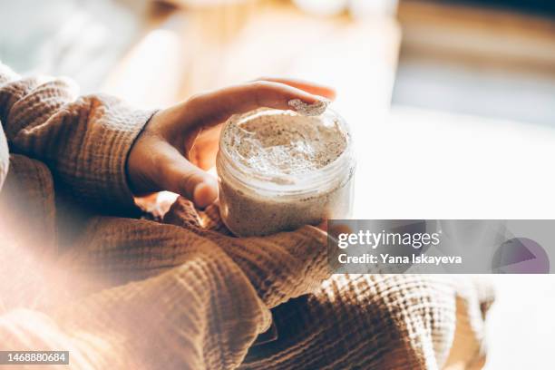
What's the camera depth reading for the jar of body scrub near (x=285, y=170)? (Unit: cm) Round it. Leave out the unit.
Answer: 50
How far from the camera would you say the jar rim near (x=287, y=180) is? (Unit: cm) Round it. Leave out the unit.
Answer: 49
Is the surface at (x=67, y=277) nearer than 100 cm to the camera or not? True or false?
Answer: True.
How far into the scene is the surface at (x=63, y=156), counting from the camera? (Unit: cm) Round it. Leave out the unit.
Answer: 54
